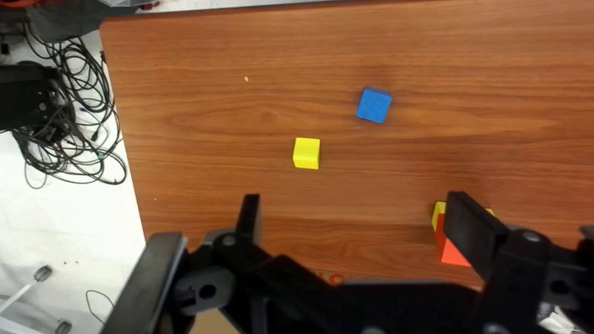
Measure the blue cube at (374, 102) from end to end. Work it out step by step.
Physical span ≈ 3.3 cm
Endpoints: (369, 120), (379, 89)
Apparent span = √((379 - 369)² + (120 - 89)²) = 33 px
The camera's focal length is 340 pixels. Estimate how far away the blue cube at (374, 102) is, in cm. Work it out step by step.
Depth = focal length × physical span / apparent span = 340 × 3.3 / 33 = 34.0 cm
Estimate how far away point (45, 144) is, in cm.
144.6
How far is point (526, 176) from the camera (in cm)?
38.8
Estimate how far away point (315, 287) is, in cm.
8.6
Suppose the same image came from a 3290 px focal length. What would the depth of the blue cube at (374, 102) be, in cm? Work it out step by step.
Depth = focal length × physical span / apparent span = 3290 × 3.3 / 33 = 329.0 cm
